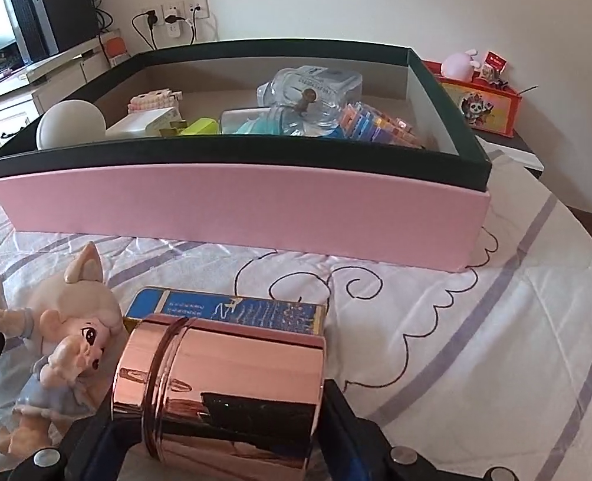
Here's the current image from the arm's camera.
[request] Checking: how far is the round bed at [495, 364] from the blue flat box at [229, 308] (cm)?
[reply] Around 11.1 cm.
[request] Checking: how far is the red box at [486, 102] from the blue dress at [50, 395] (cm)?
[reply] Around 127.1 cm.
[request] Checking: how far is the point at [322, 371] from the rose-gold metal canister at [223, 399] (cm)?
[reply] Around 2.7 cm.
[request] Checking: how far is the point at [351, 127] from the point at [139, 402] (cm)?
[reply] Around 18.2 cm.
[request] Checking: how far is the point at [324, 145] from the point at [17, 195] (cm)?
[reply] Around 18.3 cm.
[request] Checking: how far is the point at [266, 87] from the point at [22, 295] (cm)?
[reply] Around 22.2 cm.
